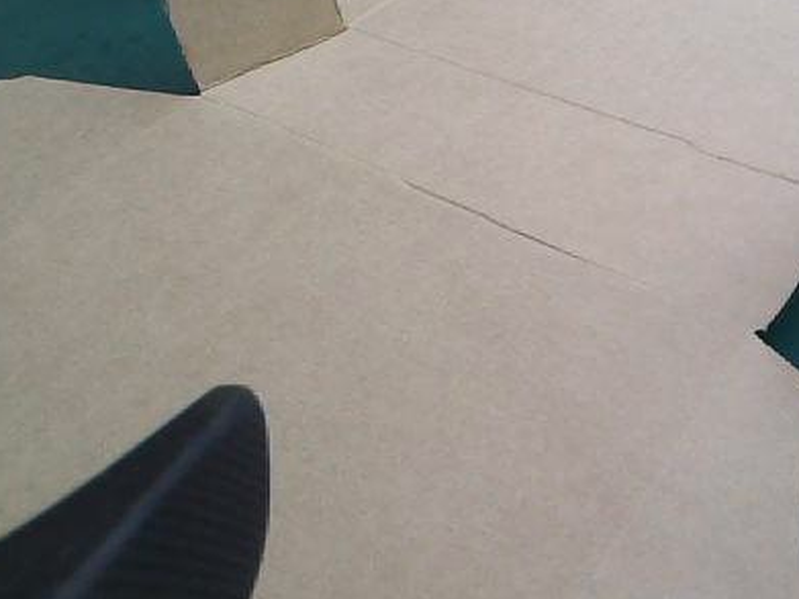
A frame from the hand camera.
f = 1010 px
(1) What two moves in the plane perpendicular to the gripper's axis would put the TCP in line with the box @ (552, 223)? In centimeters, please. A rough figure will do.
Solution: right by 1, down by 8
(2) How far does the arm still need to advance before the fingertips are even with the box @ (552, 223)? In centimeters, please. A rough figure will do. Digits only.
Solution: 27
